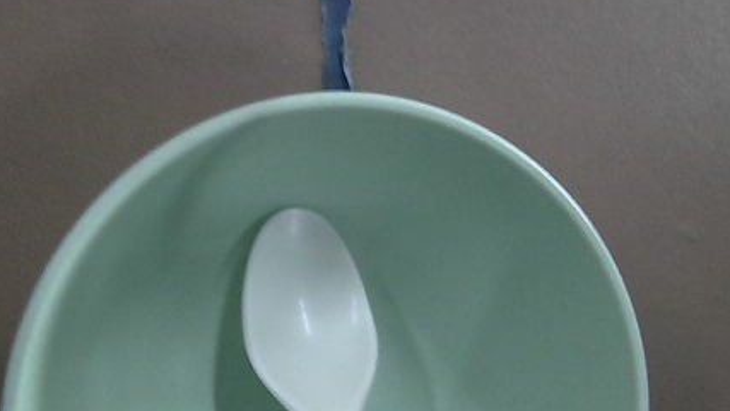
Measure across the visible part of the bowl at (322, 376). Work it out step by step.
Physical span: about 13.3 cm
Endpoints: (7, 376), (645, 376)
Span in pixels = 645 - 7 = 638 px
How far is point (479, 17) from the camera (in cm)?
22.4
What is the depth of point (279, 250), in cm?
19.7
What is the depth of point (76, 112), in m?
0.201
